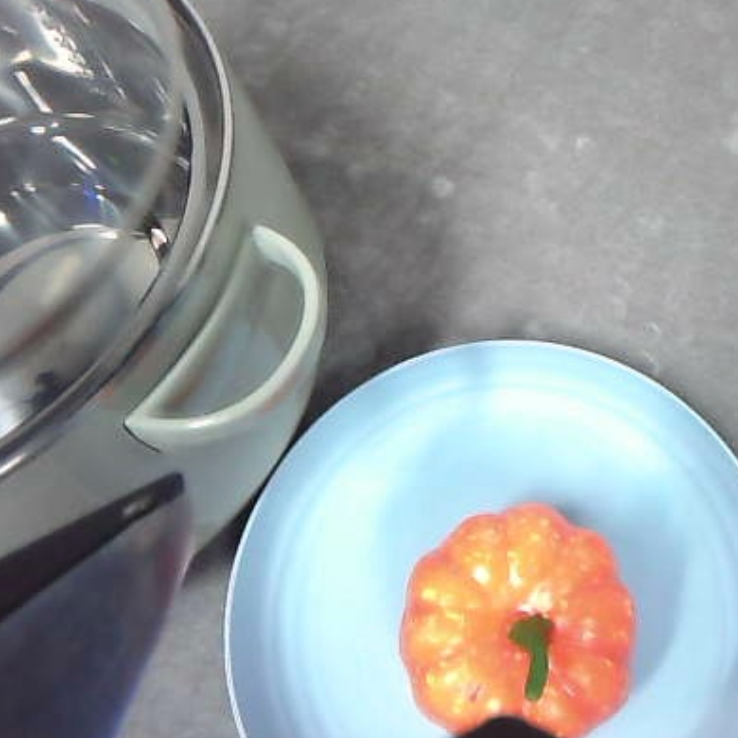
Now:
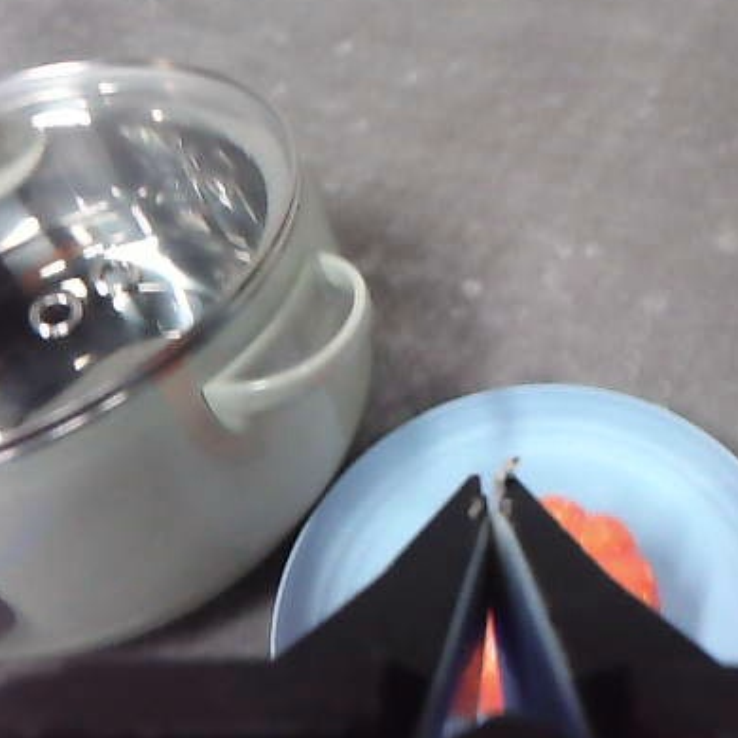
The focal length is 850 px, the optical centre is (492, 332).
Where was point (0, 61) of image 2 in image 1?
out of view
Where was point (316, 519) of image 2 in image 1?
[271, 492]
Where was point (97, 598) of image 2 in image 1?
hidden
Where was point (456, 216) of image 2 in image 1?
[426, 83]
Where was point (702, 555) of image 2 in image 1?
[680, 538]
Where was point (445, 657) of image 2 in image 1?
on the gripper
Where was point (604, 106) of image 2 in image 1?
out of view
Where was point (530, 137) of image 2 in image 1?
out of view
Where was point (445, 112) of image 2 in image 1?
out of view
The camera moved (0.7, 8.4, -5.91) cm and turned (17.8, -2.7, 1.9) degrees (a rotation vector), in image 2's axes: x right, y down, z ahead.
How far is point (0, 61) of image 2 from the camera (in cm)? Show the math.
In image 1: out of view, so can't triangulate
Depth ≈ 74.5 cm
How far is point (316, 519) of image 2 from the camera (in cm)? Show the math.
In image 1: (271, 492)
Lens distortion: small
Without the rotation = (271, 492) rotated by (-17.8, 2.7, -1.9) degrees = (301, 797)
Shift in y = 797 - 519 = 278 px
Pixels from centre = 797 - 332 = 465 px
Depth = (focal length * move down - pixels from centre * move ahead) / shift = (850 * 8.4 - 465 * (-5.91)) / 278 = (7140 - (-2748.15)) / 278 = 9888.15 / 278 = 35.6 cm
